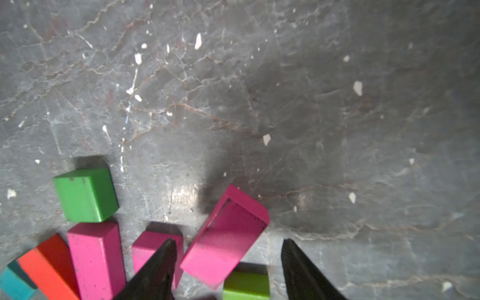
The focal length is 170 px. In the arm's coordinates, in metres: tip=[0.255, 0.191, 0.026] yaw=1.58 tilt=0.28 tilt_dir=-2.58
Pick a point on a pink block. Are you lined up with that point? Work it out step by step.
Pink block: pixel (225, 234)
Going straight down, the gripper lands at: (232, 246)
Gap right in the image ≈ -0.003 m
Gap up in the image ≈ 0.010 m
Image right, in the arm's axes = (cos(yaw), sin(yaw)) = (cos(1.58), sin(1.58)) = (-0.009, 1.000)
Image up, in the arm's axes = (-sin(yaw), cos(yaw)) = (-1.000, -0.009)
Move = gap right × image right + gap up × image up = -0.003 × (-0.009, 1.000) + 0.010 × (-1.000, -0.009) = (-0.010, -0.003) m
Target = tip + move = (0.255, 0.191) + (-0.010, -0.003) = (0.245, 0.188) m
Length of the move = √((-0.010)² + (-0.003)²) = 0.010 m
Lined up (within 0.02 m)? 0.010 < 0.02, so yes
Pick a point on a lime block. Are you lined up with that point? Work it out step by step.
Lime block: pixel (247, 284)
Going straight down, the gripper lands at: (232, 246)
Gap right in the image ≈ 0.009 m
Gap up in the image ≈ -0.037 m
Image right, in the arm's axes = (cos(yaw), sin(yaw)) = (cos(1.58), sin(1.58)) = (-0.009, 1.000)
Image up, in the arm's axes = (-sin(yaw), cos(yaw)) = (-1.000, -0.009)
Move = gap right × image right + gap up × image up = 0.009 × (-0.009, 1.000) + (-0.037) × (-1.000, -0.009) = (0.037, 0.009) m
Target = tip + move = (0.255, 0.191) + (0.037, 0.009) = (0.292, 0.200) m
Length of the move = √(0.037² + 0.009²) = 0.038 m
Lined up (within 0.02 m)? 0.038 ≥ 0.02, so no
